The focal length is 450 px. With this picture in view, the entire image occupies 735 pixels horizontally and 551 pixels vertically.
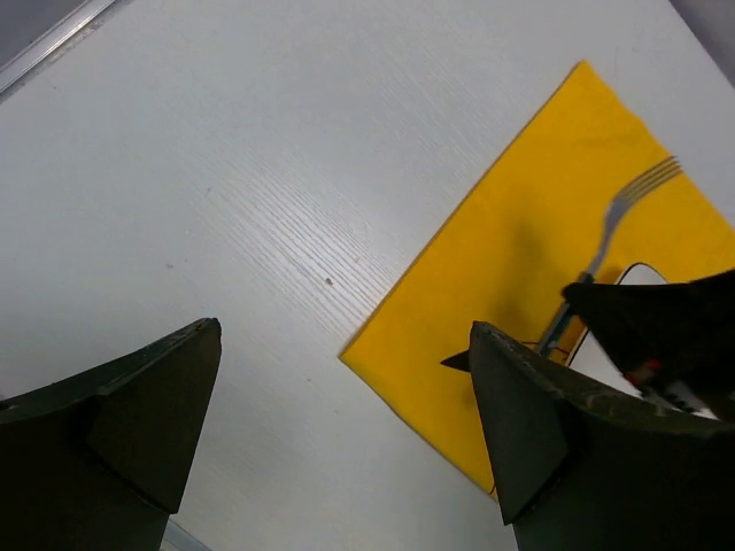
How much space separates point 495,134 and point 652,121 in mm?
198

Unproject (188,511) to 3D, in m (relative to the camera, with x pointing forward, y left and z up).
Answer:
(0.324, 0.123, -0.168)

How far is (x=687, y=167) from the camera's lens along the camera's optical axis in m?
0.483

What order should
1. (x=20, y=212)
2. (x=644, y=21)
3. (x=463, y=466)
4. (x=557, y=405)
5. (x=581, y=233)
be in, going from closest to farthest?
(x=557, y=405), (x=20, y=212), (x=463, y=466), (x=581, y=233), (x=644, y=21)

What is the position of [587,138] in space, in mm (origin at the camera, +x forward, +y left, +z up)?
(442, -226, 140)

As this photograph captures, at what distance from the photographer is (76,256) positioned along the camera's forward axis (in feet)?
1.026

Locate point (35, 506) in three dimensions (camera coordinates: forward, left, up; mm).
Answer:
(68, 49, -34)

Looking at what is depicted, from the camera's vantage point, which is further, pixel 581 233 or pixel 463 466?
pixel 581 233

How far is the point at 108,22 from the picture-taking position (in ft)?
1.074

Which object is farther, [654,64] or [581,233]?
[654,64]

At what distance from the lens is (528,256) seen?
415 millimetres

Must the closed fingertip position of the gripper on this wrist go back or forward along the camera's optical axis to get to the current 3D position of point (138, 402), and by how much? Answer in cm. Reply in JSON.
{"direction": "back", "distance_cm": 5.3}

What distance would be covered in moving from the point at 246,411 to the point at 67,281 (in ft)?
0.511

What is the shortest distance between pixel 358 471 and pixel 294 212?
21.3 centimetres

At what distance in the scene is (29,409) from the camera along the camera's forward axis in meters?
0.074

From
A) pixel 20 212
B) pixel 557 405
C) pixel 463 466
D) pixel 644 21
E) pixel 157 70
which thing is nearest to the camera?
pixel 557 405

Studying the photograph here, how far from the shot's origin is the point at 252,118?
353 mm

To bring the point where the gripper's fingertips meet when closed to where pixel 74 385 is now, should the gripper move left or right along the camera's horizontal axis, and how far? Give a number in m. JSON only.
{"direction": "left", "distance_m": 0.052}

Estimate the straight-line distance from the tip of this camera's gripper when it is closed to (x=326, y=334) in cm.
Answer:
21.3

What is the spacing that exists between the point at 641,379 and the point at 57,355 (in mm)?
370

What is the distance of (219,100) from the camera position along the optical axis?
34.7 cm

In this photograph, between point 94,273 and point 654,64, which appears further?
point 654,64

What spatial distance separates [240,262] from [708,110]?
53.4 cm

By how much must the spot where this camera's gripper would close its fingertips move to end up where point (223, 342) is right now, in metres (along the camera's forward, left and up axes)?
(0.188, 0.096, -0.030)

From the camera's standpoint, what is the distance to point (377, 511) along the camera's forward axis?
0.363 meters

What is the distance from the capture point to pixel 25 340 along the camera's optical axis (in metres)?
0.301

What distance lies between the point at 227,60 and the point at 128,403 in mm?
329
